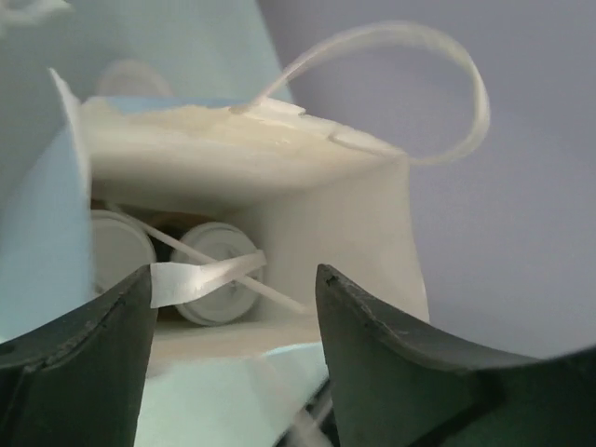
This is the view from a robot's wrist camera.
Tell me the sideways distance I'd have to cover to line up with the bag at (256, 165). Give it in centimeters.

right by 1.3

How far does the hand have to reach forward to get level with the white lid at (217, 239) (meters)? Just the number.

0.139

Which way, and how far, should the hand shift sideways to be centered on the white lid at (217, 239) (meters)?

left by 0.019

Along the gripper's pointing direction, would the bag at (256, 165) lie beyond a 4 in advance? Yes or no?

yes

